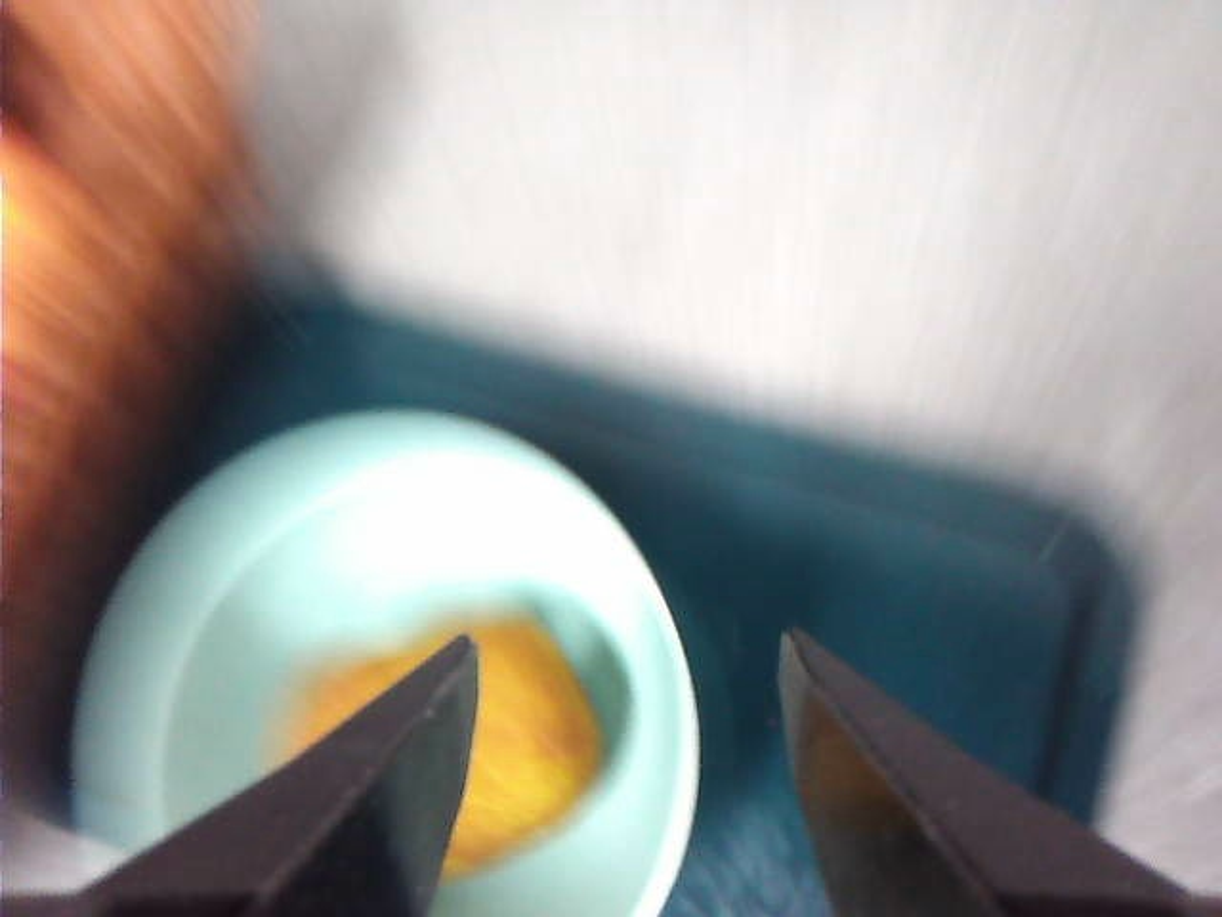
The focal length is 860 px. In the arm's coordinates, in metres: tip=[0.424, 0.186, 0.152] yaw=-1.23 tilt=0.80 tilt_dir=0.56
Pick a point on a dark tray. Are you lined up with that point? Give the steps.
Dark tray: pixel (900, 575)
Spot straight below the gripper: (691, 714)
Error right in the image ≈ 0.050 m
Error up in the image ≈ 0.042 m
Image right, in the arm's axes = (cos(yaw), sin(yaw)) = (cos(-1.23), sin(-1.23)) = (0.334, -0.942)
Image up, in the arm's axes = (-sin(yaw), cos(yaw)) = (0.942, 0.334)
Move = error right · image right + error up · image up = 0.050 · (0.334, -0.942) + 0.042 · (0.942, 0.334) = (0.056, -0.033) m
Target = tip + move = (0.424, 0.186) + (0.056, -0.033) = (0.480, 0.153) m
Distance to move = √(0.056² + (-0.033)²) = 0.065 m
Lined up (within 0.02 m)? 0.065 ≥ 0.02, so no
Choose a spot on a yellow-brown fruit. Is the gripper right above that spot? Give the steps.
Yellow-brown fruit: pixel (506, 734)
Spot straight below the gripper: (691, 714)
Error right in the image ≈ -0.042 m
Error up in the image ≈ -0.003 m
Image right, in the arm's axes = (cos(yaw), sin(yaw)) = (cos(-1.23), sin(-1.23)) = (0.334, -0.942)
Image up, in the arm's axes = (-sin(yaw), cos(yaw)) = (0.942, 0.334)
Move = error right · image right + error up · image up = -0.042 · (0.334, -0.942) + (-0.003) · (0.942, 0.334) = (-0.017, 0.039) m
Target = tip + move = (0.424, 0.186) + (-0.017, 0.039) = (0.407, 0.225) m
Distance to move = √((-0.017)² + 0.039²) = 0.043 m
Lined up (within 0.02 m)? 0.043 ≥ 0.02, so no
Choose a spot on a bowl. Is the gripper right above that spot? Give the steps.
Bowl: pixel (228, 575)
Spot straight below the gripper: (691, 714)
Error right in the image ≈ -0.123 m
Error up in the image ≈ 0.037 m
Image right, in the arm's axes = (cos(yaw), sin(yaw)) = (cos(-1.23), sin(-1.23)) = (0.334, -0.942)
Image up, in the arm's axes = (-sin(yaw), cos(yaw)) = (0.942, 0.334)
Move = error right · image right + error up · image up = -0.123 · (0.334, -0.942) + 0.037 · (0.942, 0.334) = (-0.006, 0.128) m
Target = tip + move = (0.424, 0.186) + (-0.006, 0.128) = (0.418, 0.314) m
Distance to move = √((-0.006)² + 0.128²) = 0.128 m
Lined up (within 0.02 m)? 0.128 ≥ 0.02, so no
